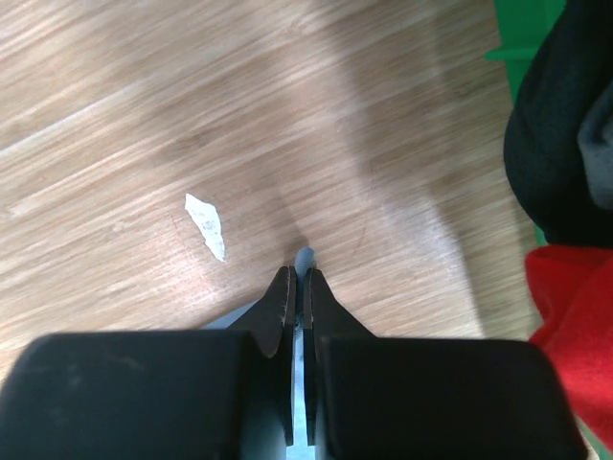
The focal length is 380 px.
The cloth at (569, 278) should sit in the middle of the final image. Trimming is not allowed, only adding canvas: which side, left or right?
Right.

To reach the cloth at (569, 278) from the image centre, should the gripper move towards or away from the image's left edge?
Away from.

